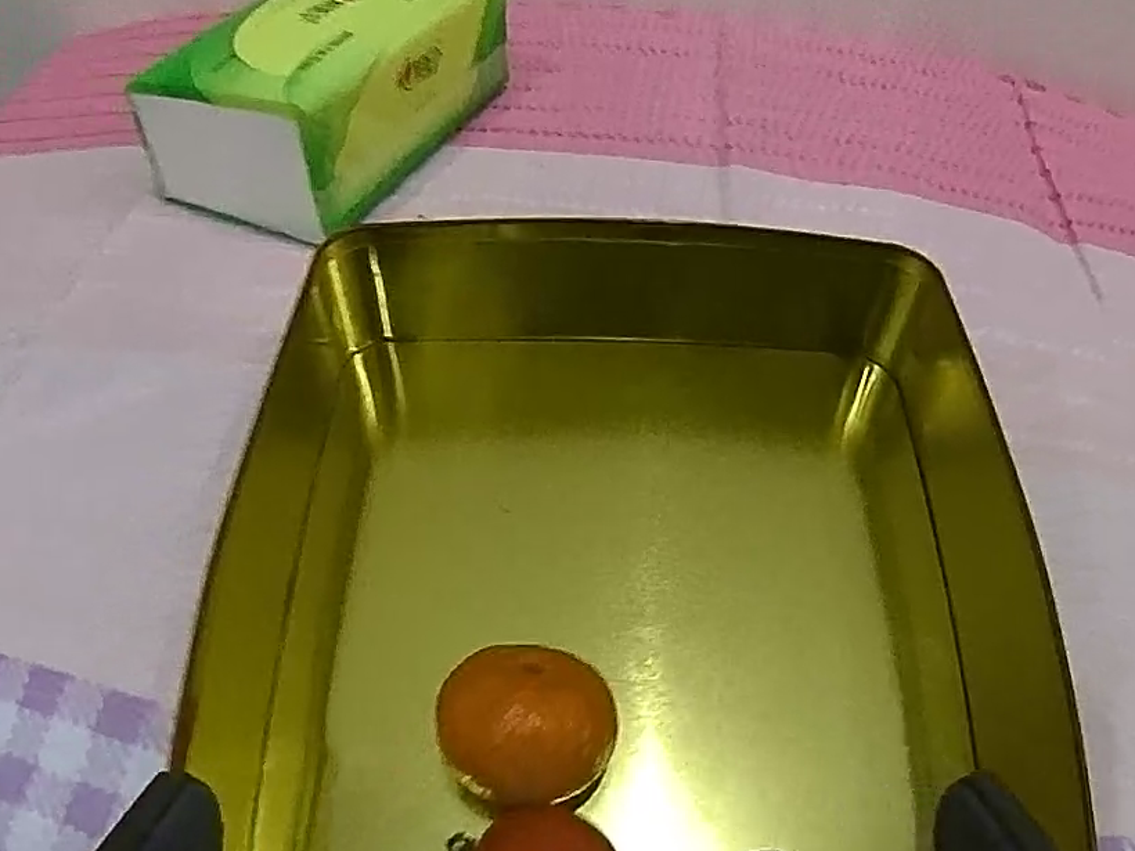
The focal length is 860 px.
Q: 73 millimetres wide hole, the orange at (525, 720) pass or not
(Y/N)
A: Y
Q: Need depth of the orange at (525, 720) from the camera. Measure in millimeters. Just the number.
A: 167
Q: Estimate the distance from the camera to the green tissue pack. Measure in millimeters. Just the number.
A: 248
